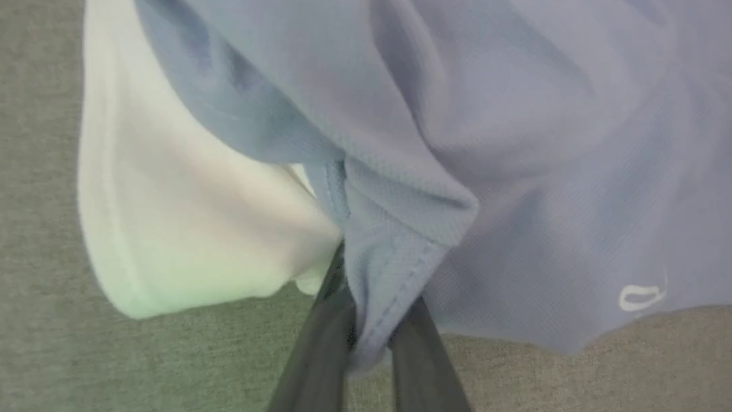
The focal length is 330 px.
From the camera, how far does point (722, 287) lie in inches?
5.28

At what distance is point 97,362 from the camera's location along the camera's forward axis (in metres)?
0.09

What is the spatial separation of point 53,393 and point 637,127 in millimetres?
214

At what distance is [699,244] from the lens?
0.13 meters

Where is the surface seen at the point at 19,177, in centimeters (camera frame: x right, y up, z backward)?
(-10.0, 0.8, -9.4)

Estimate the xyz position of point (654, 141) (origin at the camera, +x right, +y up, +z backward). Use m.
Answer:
(0.116, 0.026, -0.124)

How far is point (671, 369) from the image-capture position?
5.05 inches

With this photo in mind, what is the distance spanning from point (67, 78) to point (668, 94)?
22.0 centimetres

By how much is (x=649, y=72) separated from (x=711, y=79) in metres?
0.04

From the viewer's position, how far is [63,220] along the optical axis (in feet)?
0.31

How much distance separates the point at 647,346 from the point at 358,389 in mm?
117

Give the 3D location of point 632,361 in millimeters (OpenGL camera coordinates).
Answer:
(106, -62, -124)

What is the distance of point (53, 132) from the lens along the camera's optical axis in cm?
9.7

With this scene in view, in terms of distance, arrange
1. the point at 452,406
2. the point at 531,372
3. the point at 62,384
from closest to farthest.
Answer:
the point at 452,406
the point at 62,384
the point at 531,372

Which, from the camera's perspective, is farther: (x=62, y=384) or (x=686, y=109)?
(x=686, y=109)

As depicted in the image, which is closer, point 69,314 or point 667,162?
point 69,314

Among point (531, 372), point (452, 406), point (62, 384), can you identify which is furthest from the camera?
point (531, 372)

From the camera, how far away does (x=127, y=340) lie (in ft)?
0.32

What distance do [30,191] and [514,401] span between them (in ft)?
0.55

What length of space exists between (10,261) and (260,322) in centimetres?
7.1

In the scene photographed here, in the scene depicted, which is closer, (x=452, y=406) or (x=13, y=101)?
(x=452, y=406)

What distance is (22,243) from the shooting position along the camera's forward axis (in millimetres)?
93

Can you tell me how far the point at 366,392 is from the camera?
0.350 feet
